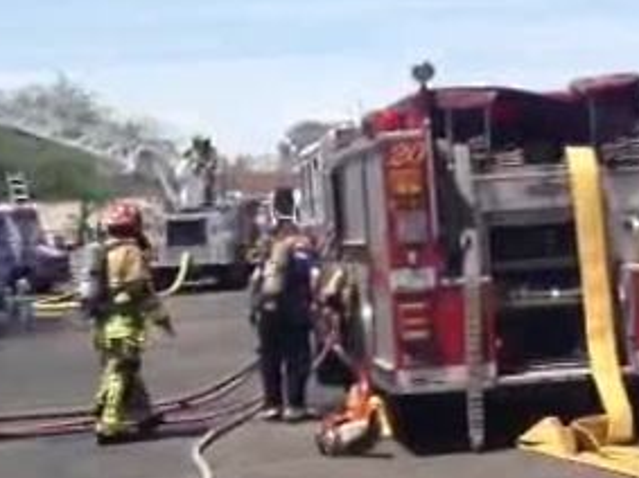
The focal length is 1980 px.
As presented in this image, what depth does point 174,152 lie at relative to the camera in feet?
179

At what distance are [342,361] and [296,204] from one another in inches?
159

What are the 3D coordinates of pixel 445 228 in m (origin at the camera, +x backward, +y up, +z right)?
(-13.65, 0.07, 0.87)

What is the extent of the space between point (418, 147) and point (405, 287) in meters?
0.95

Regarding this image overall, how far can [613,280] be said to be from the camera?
13707mm

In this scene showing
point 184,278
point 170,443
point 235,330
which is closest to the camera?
point 170,443

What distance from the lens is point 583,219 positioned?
534 inches

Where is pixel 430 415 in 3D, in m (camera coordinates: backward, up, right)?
(-15.39, -1.38, 0.86)

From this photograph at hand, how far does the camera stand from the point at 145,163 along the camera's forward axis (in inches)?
2158

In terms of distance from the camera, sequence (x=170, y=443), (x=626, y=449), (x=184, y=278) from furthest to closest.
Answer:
(x=184, y=278) > (x=170, y=443) > (x=626, y=449)

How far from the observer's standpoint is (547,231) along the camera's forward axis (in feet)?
45.9

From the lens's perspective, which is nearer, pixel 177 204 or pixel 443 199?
pixel 443 199

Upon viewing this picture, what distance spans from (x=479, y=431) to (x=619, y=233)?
177 cm

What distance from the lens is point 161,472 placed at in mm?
13161

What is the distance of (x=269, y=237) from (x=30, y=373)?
691 centimetres

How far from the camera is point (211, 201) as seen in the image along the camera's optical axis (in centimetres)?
4897

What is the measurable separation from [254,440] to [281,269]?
73.1 inches

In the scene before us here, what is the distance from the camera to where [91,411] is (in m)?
17.5

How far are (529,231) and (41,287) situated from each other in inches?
1277

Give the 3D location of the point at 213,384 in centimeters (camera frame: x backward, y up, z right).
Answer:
(-2048, -150, -109)

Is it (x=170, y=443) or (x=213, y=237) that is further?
(x=213, y=237)

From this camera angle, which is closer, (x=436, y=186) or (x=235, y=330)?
(x=436, y=186)

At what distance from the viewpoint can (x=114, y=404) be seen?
14900 mm
